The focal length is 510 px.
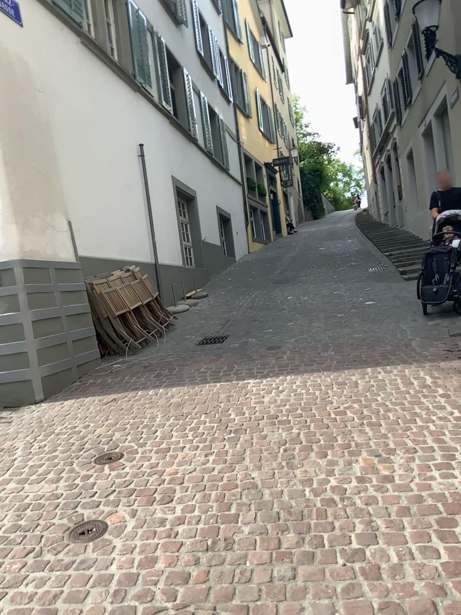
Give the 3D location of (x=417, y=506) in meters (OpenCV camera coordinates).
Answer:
(0.88, 0.96, 2.39)

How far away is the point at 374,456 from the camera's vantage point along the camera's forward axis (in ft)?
9.55

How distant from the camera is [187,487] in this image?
280cm

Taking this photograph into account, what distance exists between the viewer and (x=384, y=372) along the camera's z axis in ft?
14.4

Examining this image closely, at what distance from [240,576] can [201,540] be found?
307 millimetres

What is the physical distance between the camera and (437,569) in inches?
78.4

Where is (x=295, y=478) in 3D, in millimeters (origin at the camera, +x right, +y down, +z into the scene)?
(357, 960, 2771)

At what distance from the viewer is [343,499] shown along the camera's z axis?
2518 millimetres

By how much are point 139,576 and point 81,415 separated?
215 centimetres

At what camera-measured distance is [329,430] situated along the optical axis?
131 inches

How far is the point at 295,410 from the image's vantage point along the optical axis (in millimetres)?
3727

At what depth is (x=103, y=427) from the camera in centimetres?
379

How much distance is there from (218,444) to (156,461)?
0.41 m

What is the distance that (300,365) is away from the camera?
488 centimetres

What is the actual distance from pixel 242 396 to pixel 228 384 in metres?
0.37

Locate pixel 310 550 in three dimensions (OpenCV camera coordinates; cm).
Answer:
(34, 106, 217)
